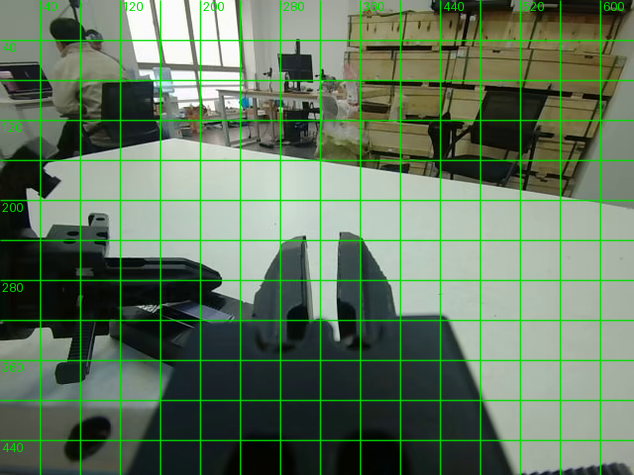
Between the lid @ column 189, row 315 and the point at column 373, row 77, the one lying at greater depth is the point at column 373, row 77.
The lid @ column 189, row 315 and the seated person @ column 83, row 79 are 2.38 m apart.
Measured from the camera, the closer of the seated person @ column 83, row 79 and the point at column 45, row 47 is the seated person @ column 83, row 79.
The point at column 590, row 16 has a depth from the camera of 1.91 m.
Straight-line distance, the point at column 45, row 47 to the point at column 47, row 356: 3.84 m.
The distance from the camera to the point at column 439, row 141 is 2.17 m.
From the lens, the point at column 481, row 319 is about 0.26 m away.
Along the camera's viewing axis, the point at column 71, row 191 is 0.51 m out.
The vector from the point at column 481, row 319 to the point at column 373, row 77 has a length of 3.08 m.
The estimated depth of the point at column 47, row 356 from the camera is 0.20 m.
